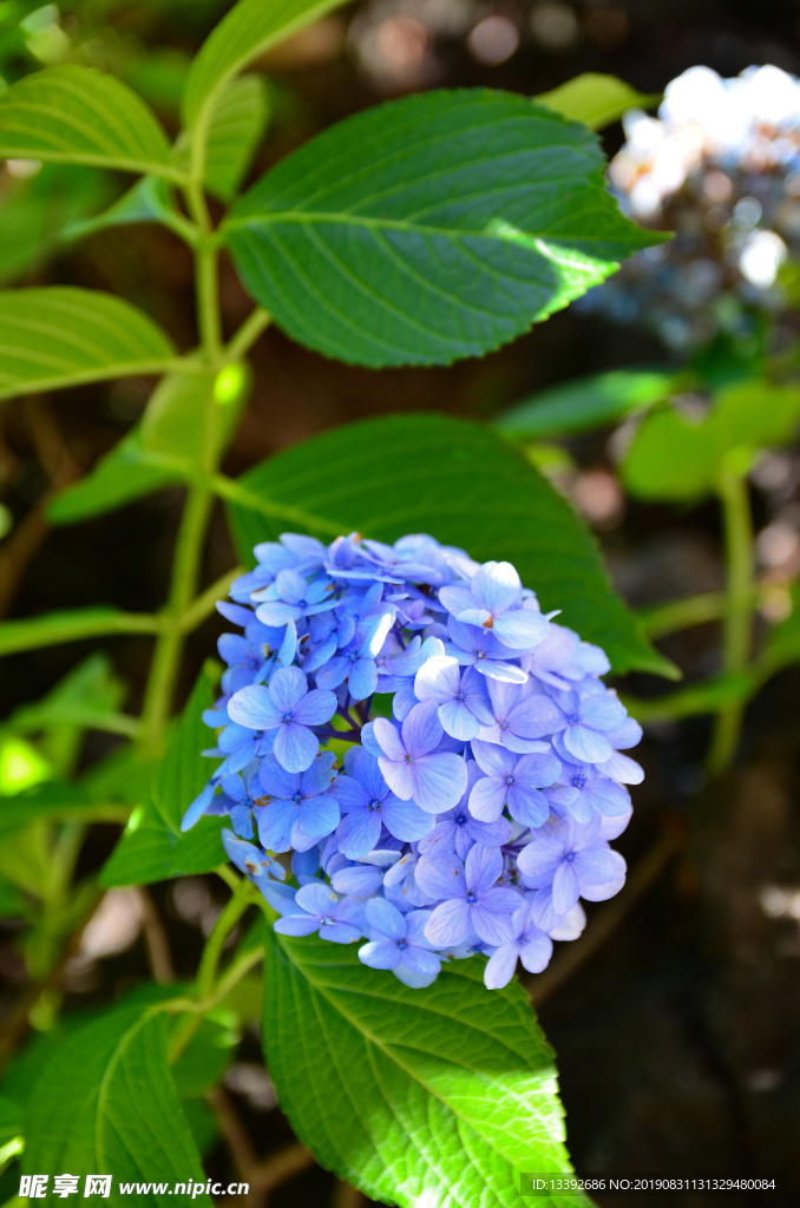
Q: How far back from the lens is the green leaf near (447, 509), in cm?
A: Maybe 31.8 cm.
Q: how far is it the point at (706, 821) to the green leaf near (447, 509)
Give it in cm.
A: About 22.5 cm, straight-line.
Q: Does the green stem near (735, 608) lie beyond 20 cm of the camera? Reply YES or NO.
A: YES
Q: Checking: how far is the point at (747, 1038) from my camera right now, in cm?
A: Around 42.3 cm.
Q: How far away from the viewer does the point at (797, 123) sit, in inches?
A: Roughly 19.2 in from the viewpoint.
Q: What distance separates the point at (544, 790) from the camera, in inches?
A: 9.4 in from the camera.
